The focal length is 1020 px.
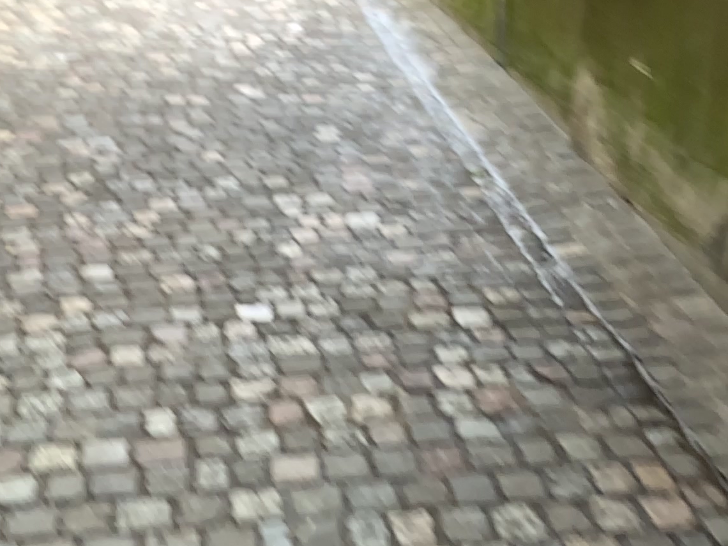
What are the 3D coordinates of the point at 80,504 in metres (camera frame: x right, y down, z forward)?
(-0.57, 0.47, 2.09)

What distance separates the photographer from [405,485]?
7.19 feet

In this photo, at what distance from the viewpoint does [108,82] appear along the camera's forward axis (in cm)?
492

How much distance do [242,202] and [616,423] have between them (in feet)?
5.38

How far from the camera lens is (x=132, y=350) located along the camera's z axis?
2630mm

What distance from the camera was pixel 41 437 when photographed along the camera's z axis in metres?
2.29

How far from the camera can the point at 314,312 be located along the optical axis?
285cm

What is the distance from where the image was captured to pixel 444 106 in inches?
185

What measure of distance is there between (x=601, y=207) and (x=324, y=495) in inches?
71.6

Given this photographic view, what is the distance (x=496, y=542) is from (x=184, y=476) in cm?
66

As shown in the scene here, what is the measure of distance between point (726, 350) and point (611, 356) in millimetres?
296

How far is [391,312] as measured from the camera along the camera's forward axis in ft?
9.42

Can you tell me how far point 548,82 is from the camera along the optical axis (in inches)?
175

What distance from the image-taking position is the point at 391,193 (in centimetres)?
370

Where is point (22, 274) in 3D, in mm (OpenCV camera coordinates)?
(-1009, 4, 3014)

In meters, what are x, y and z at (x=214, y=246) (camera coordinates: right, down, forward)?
(-0.47, -0.09, 3.23)
